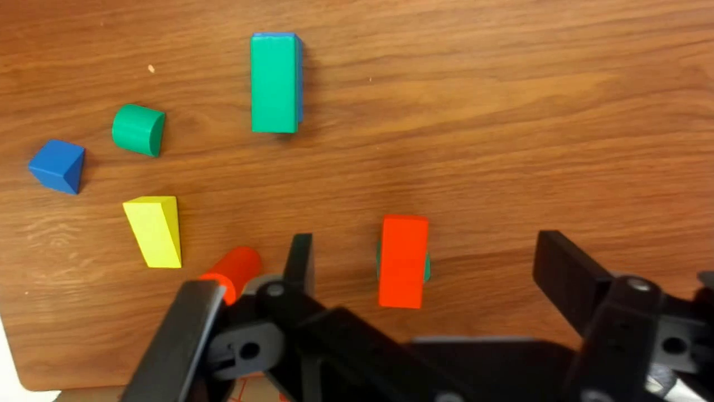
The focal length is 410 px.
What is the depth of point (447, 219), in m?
0.318
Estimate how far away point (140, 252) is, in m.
0.342
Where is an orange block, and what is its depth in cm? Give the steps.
Location: (405, 228)
Edge pixels: (400, 307), (405, 215)
Size in the image = sqrt((405 - 400)^2 + (307 - 215)^2) = 92 px
Actual size: about 6.2 cm
Depth = focal length * actual size / size in the image = 410 * 6.2 / 92 = 27.6 cm
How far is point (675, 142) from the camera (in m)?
0.293
